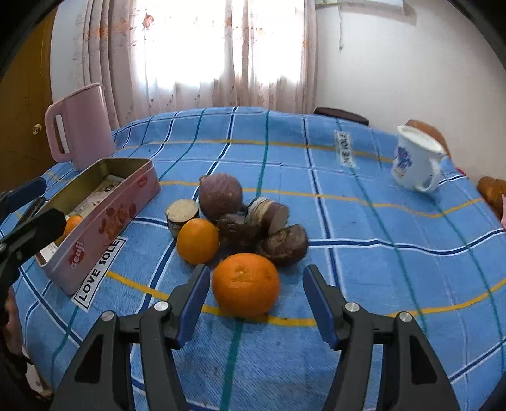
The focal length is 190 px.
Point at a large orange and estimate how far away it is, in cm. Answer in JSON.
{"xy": [246, 284], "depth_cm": 11.4}
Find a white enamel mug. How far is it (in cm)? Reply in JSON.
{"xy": [415, 167], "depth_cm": 23.5}
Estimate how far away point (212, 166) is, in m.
0.295
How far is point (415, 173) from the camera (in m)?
0.241
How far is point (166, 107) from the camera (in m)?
0.958
